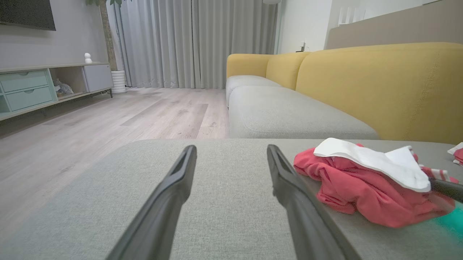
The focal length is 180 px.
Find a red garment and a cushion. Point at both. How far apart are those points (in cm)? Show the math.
Red garment: at (359, 189), depth ≈ 20.4 cm
Cushion: at (272, 112), depth ≈ 76.3 cm
Offset across the image ≈ 17.2 cm
Depth offset = 76.3 - 20.4 = 55.9 cm
Distance = √(offset across the image² + depth offset²) = √(17.2² + 55.9²) = 58.5 cm
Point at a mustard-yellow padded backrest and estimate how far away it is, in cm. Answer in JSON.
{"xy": [393, 84], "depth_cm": 66.6}
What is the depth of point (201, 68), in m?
3.487
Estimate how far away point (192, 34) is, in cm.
324.5
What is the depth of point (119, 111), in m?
1.974
